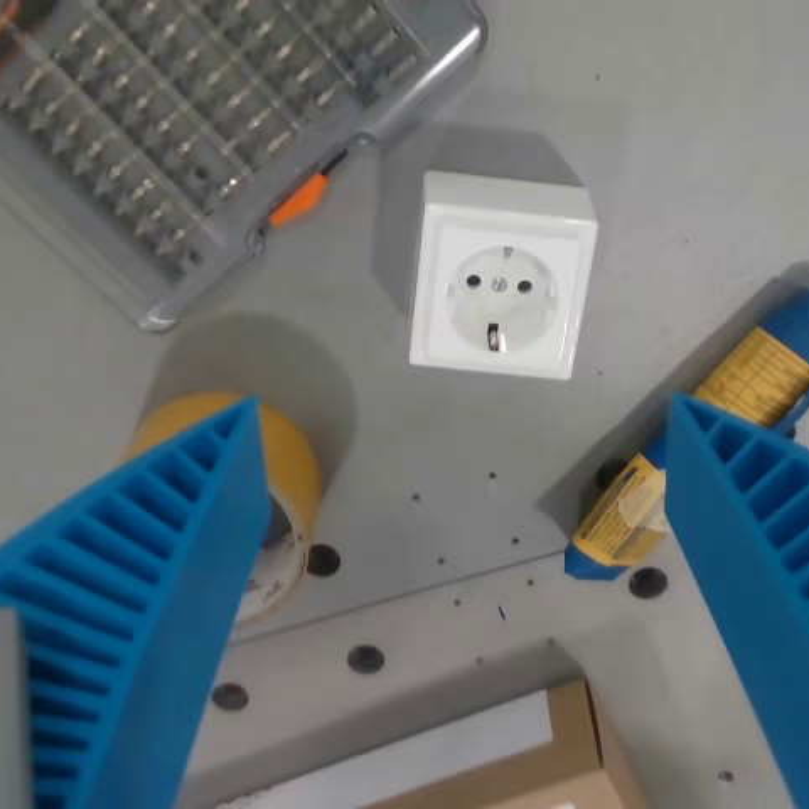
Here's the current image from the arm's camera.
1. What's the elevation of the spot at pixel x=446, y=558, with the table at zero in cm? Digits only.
0.0
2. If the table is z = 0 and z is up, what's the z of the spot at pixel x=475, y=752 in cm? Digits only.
3.0
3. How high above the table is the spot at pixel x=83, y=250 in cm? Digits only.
1.9
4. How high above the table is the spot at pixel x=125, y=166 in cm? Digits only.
1.5
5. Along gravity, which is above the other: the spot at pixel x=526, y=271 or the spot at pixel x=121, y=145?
spot at pixel x=526, y=271
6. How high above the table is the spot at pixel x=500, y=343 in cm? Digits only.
4.4
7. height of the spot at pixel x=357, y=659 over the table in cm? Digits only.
0.0
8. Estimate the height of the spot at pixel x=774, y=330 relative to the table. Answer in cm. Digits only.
1.8
